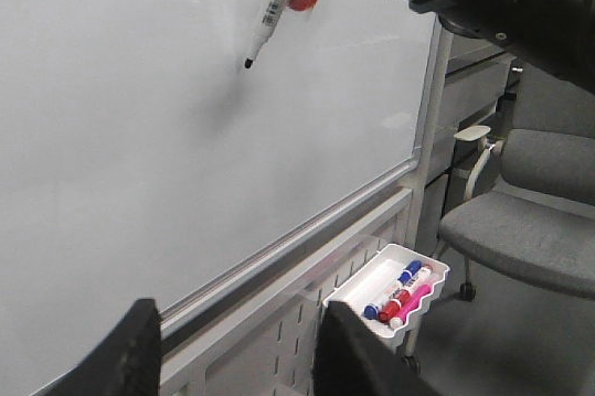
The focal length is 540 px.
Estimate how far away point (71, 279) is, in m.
0.301
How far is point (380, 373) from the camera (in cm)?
8.4
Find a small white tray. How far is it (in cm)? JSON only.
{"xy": [388, 265], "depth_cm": 73.1}
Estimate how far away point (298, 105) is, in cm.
45.6
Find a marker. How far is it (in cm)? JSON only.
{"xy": [277, 0], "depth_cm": 33.2}
